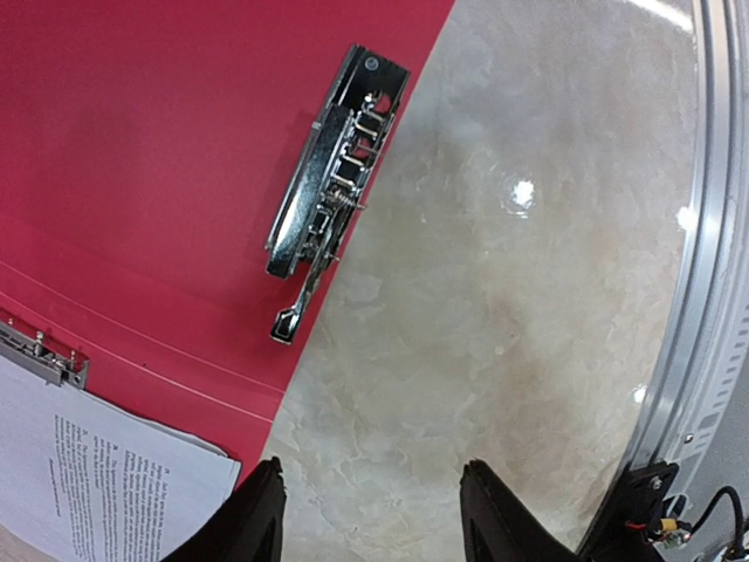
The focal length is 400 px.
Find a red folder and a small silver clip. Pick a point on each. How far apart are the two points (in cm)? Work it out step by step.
Red folder: pixel (157, 120), depth ≈ 15.3 cm
Small silver clip: pixel (352, 125), depth ≈ 15.1 cm
Gap across the image ≈ 9.0 cm
Depth gap = 15.3 - 15.1 = 0.2 cm
Straight-line distance = √(gap across the image² + depth gap²) = √(9.0² + 0.2²) = 9.0 cm
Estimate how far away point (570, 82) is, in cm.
16.8
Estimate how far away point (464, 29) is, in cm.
15.8
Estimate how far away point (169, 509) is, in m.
0.200
